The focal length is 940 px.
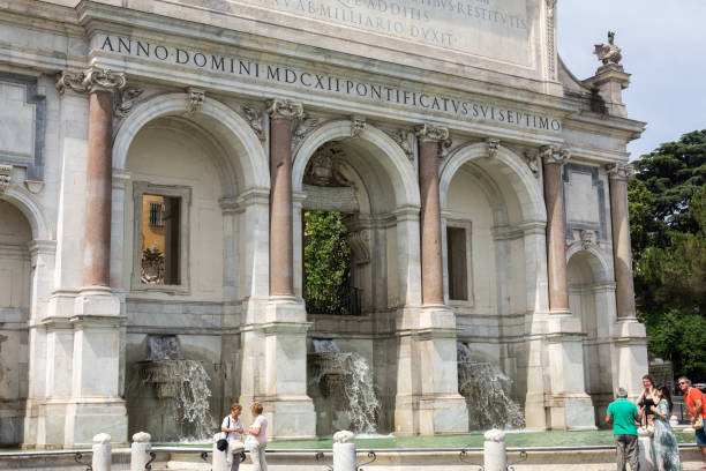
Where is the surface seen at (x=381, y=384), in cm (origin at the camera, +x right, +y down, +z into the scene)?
(82, 435, 2731)

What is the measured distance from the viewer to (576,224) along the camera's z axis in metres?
31.1

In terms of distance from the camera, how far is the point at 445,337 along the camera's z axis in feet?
84.9

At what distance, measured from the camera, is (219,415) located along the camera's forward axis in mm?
24406

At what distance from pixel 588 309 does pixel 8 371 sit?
1911cm

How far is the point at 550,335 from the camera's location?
93.0 feet

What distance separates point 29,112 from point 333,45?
8417mm

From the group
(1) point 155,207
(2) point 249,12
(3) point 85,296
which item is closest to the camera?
(3) point 85,296

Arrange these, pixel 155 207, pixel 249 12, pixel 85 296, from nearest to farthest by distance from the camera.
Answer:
1. pixel 85 296
2. pixel 249 12
3. pixel 155 207

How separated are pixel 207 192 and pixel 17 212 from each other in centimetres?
516

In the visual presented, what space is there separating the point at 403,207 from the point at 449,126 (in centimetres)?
281

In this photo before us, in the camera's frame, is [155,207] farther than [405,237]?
Yes

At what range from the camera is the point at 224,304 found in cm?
2500

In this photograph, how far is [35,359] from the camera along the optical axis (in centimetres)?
2144

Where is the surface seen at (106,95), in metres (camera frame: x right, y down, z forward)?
(-5.80, -3.30, 22.08)

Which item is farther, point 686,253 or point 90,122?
point 686,253

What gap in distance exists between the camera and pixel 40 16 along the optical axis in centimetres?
2178

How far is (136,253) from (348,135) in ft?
21.8

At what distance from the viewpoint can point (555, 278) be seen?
29.0m

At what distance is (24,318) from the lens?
22141 mm

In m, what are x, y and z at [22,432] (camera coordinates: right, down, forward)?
(-7.59, 4.52, 21.53)

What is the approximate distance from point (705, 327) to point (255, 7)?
952 inches

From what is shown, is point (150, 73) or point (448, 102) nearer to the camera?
point (150, 73)
